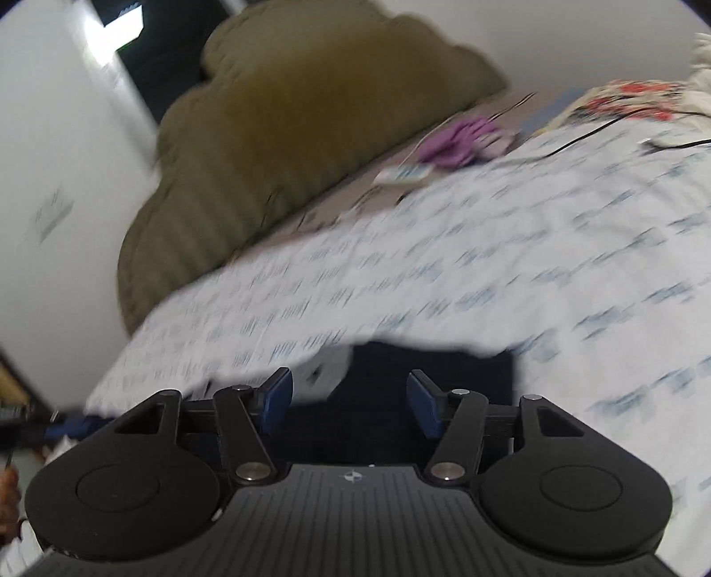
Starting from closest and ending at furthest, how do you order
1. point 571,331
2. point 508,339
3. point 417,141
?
point 571,331 < point 508,339 < point 417,141

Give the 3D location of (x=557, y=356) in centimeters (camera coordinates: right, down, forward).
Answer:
(12.8, 3.5, 17.7)

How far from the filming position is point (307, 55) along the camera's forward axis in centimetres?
92.2

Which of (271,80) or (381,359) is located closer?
(381,359)

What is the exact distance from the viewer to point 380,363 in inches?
9.94

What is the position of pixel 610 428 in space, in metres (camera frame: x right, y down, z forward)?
(0.132, 0.066, 0.122)

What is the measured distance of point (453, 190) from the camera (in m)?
0.44

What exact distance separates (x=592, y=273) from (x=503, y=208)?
0.526 feet

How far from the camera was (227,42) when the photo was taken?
78.8 centimetres

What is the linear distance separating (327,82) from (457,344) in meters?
1.11

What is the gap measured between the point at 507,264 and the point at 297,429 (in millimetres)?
218

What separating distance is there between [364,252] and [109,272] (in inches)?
34.28

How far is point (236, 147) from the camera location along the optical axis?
90.6 cm

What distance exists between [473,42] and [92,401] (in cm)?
212.5

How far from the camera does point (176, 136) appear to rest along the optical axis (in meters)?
0.81

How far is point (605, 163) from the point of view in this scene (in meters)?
0.28

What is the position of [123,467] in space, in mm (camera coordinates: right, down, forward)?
(-46, 34, 48)

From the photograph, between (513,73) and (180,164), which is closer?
(180,164)

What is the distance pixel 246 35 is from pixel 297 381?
1140 millimetres

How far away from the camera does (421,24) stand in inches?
42.95

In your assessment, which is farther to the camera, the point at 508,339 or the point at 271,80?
the point at 271,80

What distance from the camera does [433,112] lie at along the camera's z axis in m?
1.22

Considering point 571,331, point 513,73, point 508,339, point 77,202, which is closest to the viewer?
point 571,331
